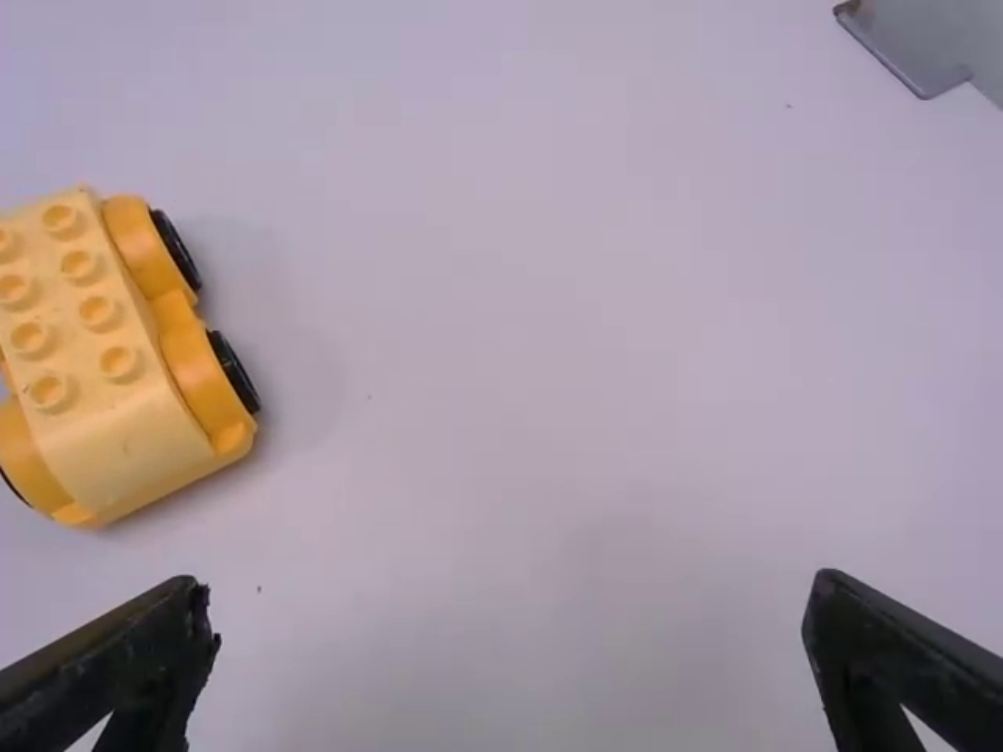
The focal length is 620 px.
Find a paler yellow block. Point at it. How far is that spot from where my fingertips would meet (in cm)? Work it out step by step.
Where the fingertips would meet: pixel (507, 608), depth ≈ 9.5 cm
Paler yellow block: pixel (130, 403), depth ≈ 14.7 cm
Ahead = object depth − fingertip depth = 14.7 − 9.5 = 5.2 cm
Right of the fingertips ≈ -9.1 cm
Down from the fingertips ≈ -3.0 cm
Distance = √(ahead² + right² + down²) = √(5.2² + (-9.1)² + (-3.0)²) = 10.9 cm
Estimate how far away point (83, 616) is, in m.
0.162
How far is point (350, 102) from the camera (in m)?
0.240
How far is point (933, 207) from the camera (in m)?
0.247
